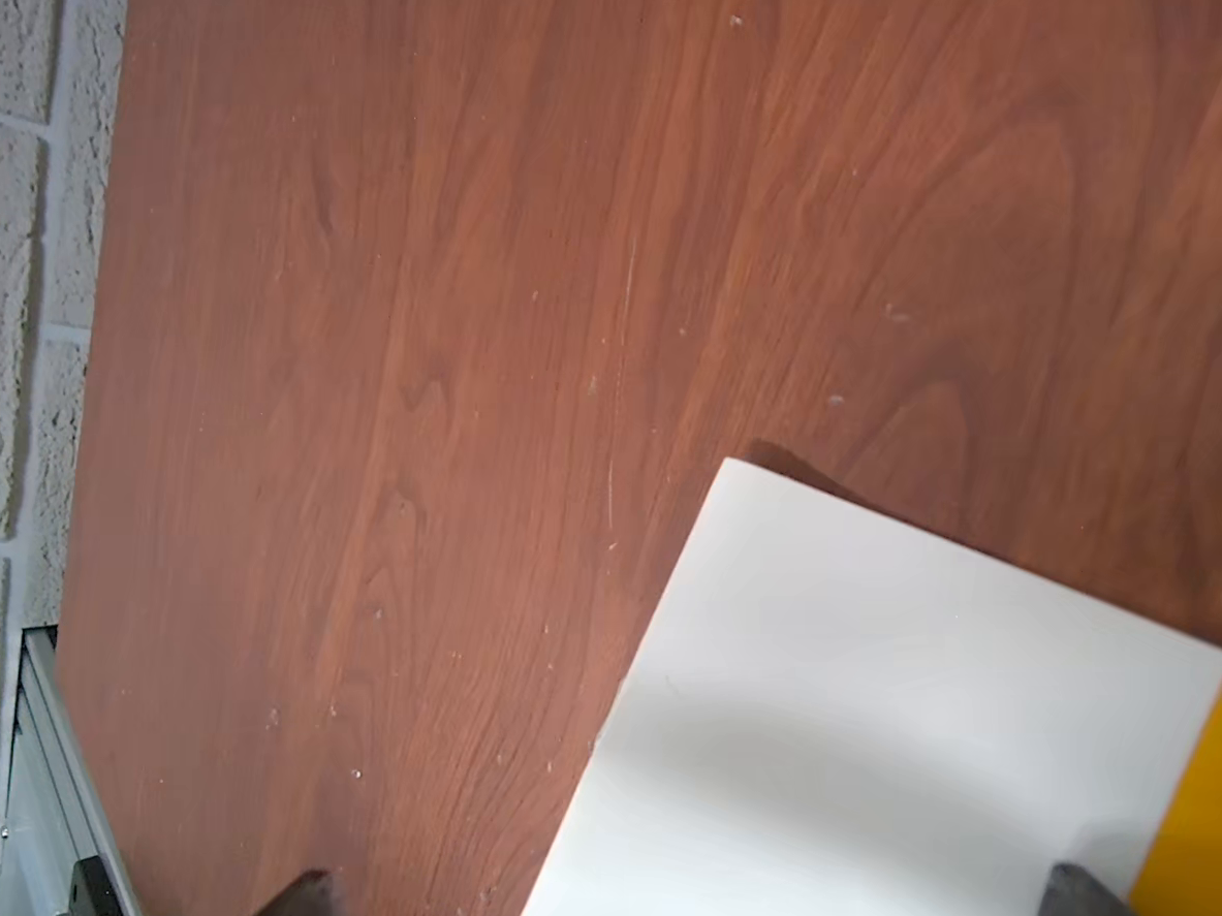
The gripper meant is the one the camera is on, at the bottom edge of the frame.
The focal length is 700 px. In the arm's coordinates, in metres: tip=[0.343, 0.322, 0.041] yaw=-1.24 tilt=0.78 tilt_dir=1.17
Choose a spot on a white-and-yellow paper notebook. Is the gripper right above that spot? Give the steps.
White-and-yellow paper notebook: pixel (863, 764)
Spot straight below the gripper: (801, 838)
Error right in the picture ≈ 0.011 m
Error up in the picture ≈ 0.014 m
Picture right, in the arm's axes = (cos(yaw), sin(yaw)) = (cos(-1.24), sin(-1.24)) = (0.325, -0.946)
Picture up, in the arm's axes = (-sin(yaw), cos(yaw)) = (0.946, 0.325)
Move = error right · picture right + error up · picture up = 0.011 · (0.325, -0.946) + 0.014 · (0.946, 0.325) = (0.017, -0.006) m
New position = tip + move = (0.343, 0.322) + (0.017, -0.006) = (0.360, 0.316) m
Length of the move = √(0.017² + (-0.006)²) = 0.018 m
Lined up (within 0.02 m)? 0.018 < 0.02, so yes
